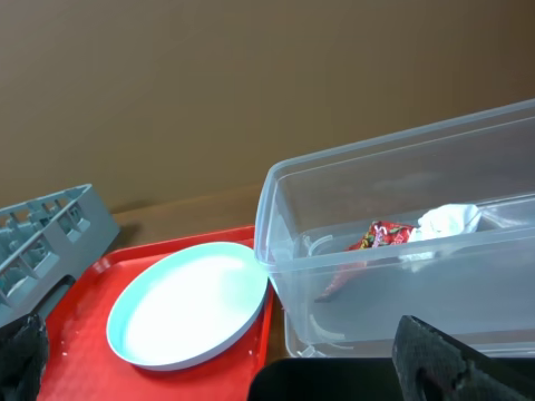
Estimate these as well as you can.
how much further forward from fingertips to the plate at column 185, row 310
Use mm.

238 mm.

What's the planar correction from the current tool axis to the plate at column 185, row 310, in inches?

1.6 in to the left, then 8.0 in down.

